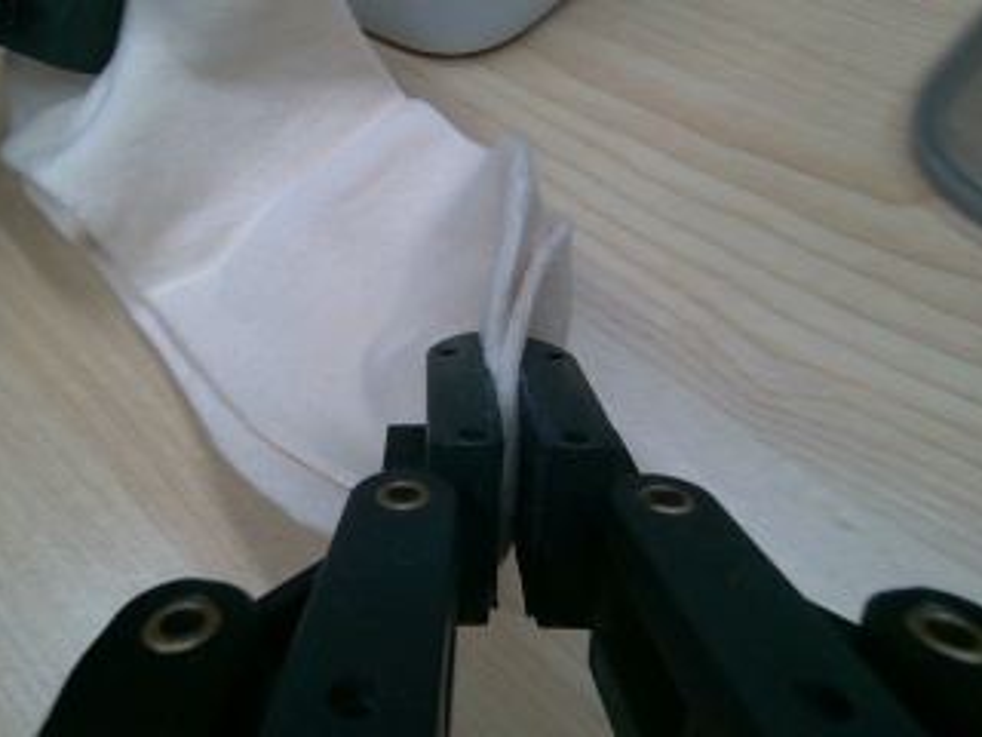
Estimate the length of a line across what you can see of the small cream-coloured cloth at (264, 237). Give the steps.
Actual span ~ 8.7 cm
Edge pixels: (142, 328), (433, 113)
Apparent span = sqrt((433 - 142)**2 + (328 - 113)**2) = 362 px
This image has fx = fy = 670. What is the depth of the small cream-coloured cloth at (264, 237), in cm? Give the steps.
Distance = focal length * actual span / apparent span = 670 * 8.7 / 362 = 16.1 cm
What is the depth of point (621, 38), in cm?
19.3
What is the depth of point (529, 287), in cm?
10.4
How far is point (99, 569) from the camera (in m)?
0.13
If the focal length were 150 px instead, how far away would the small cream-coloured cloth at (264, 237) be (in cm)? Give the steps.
Distance = focal length * actual span / apparent span = 150 * 8.7 / 362 = 3.6 cm
